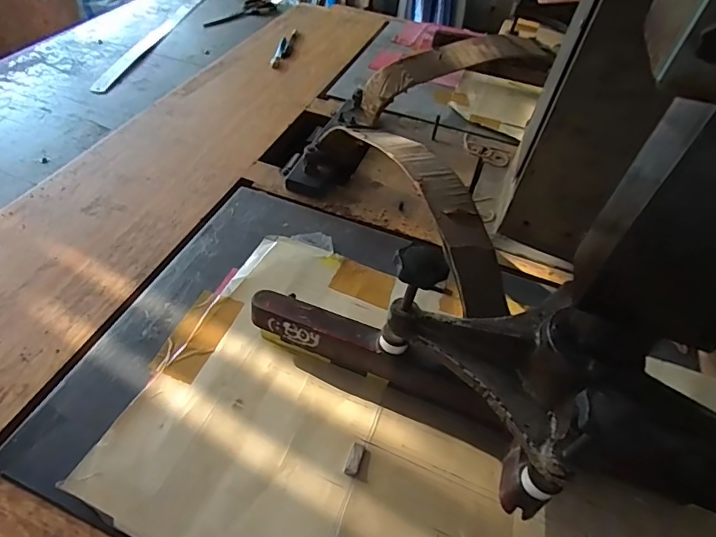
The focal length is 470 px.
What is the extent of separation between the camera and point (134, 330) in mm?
432

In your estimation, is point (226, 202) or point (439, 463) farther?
point (226, 202)

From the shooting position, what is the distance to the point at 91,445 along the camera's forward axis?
0.35m

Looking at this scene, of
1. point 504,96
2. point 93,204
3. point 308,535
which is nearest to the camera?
point 308,535

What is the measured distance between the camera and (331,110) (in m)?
0.77

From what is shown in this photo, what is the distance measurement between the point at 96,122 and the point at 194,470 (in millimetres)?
585

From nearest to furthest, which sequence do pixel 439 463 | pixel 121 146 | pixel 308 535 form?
pixel 308 535
pixel 439 463
pixel 121 146

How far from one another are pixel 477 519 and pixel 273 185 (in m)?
0.44

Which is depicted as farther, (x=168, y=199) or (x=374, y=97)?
(x=374, y=97)

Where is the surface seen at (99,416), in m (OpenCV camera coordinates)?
(-0.212, 0.121, 0.368)

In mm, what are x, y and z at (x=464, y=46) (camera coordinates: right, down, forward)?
(151, -318, 692)

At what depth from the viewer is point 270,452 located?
37.3 centimetres

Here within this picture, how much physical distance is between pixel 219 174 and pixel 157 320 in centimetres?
24.9

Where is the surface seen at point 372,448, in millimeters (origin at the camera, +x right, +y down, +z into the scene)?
(11, 146, 385)

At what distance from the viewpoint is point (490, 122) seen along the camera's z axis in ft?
2.55

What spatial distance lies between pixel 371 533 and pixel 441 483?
68 millimetres

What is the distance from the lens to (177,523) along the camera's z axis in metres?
0.33

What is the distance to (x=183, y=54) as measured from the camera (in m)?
0.87

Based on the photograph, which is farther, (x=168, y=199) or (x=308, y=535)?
(x=168, y=199)

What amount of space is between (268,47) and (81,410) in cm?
74.9

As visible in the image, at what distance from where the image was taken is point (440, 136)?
0.74 metres

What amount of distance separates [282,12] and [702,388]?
3.311ft

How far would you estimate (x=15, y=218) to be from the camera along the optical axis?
1.687 ft
